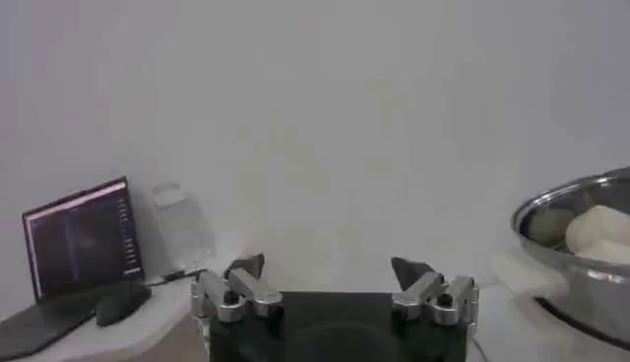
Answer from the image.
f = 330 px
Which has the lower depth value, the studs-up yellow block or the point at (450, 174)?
I don't see any studs-up yellow block in this image.
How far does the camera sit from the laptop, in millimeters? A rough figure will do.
828 millimeters from the camera.
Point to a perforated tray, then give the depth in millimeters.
I can't tell, because I don't see any perforated tray.
